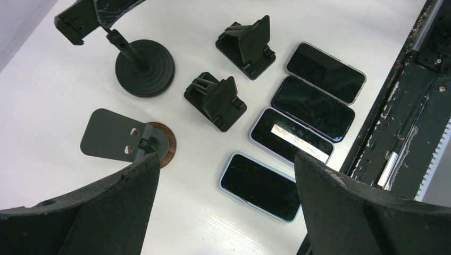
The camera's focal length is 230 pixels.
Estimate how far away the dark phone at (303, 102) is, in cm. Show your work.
Real size ≈ 15.0 cm
Edges: (279, 88), (348, 129)
Size in pixels = √((348 − 279)² + (129 − 88)²) = 80 px
Distance = focal length × real size ÷ size in pixels = 230 × 15.0 ÷ 80 = 43.1 cm
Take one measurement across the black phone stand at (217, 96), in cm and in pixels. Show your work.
Real size ≈ 10.7 cm
Edges: (197, 77), (239, 116)
Size in pixels = √((239 − 197)² + (116 − 77)²) = 57 px
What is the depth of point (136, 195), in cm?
11.0
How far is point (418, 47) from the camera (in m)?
0.46
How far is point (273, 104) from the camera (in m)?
0.44
